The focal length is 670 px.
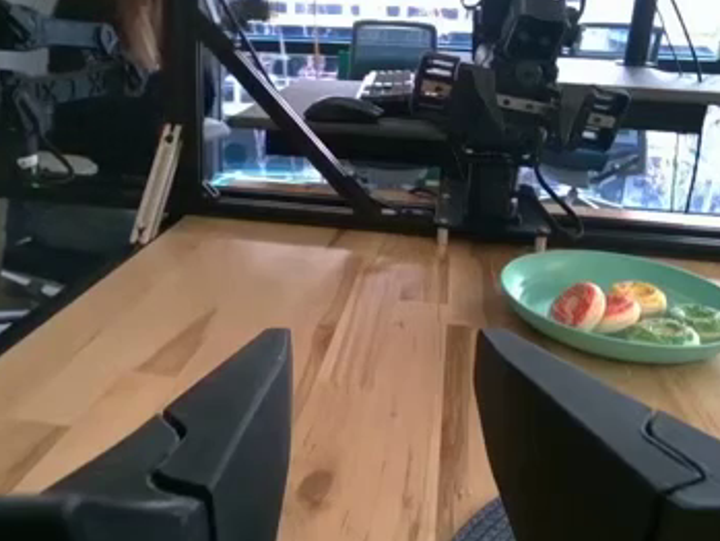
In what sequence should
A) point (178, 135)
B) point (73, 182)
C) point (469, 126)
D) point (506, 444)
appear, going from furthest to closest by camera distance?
point (73, 182)
point (178, 135)
point (469, 126)
point (506, 444)

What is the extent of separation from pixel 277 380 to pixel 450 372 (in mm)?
419

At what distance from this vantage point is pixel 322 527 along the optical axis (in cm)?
34.5

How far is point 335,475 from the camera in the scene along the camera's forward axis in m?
0.384

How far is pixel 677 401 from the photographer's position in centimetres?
47.3

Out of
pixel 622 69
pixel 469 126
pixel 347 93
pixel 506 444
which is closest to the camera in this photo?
pixel 506 444

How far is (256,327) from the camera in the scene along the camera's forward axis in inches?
21.50

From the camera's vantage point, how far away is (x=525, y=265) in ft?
2.098

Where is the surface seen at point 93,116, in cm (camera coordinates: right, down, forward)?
(-37.8, -21.9, 93.6)

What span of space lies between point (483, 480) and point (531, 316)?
18.6 cm

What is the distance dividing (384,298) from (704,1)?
3465 mm

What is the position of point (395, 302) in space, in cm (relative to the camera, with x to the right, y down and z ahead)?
(3.1, 2.8, 60.5)

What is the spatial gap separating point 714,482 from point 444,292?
570 mm

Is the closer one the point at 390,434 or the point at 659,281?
the point at 390,434

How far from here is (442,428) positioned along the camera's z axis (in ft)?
1.420

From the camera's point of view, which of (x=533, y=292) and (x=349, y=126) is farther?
(x=349, y=126)

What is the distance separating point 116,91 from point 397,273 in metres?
0.534

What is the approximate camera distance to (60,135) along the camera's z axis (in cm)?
93.0

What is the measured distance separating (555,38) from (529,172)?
0.878 feet

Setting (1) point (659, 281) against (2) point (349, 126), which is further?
(2) point (349, 126)

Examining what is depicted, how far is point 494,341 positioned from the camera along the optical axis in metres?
0.102

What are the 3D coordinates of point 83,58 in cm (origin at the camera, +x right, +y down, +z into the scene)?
(-39.7, -30.3, 93.9)

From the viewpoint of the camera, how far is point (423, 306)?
23.58 inches
